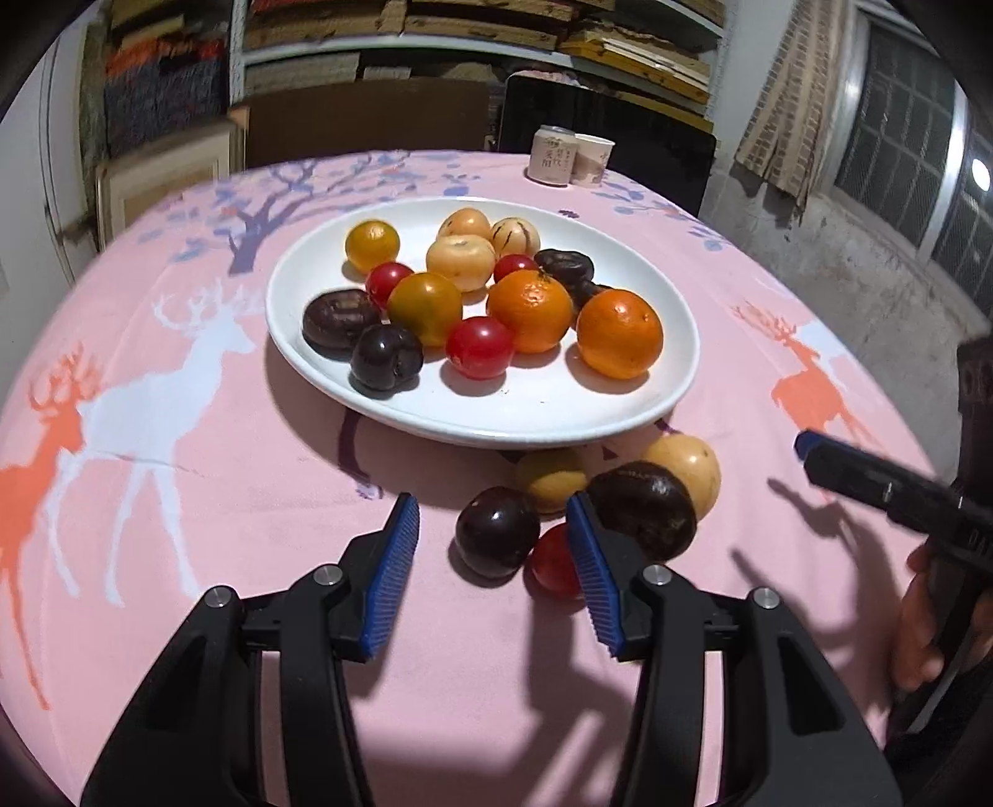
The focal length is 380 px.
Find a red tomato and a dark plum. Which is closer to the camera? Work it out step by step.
Red tomato: pixel (481, 342), depth ≈ 16.8 cm
Dark plum: pixel (498, 527), depth ≈ 12.2 cm
Depths: 12.2 < 16.8
Closer: dark plum
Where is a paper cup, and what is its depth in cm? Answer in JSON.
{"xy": [594, 149], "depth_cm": 46.7}
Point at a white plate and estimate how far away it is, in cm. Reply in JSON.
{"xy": [550, 399], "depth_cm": 18.5}
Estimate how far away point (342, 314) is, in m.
0.169
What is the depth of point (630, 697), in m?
0.104
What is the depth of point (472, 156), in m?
0.540
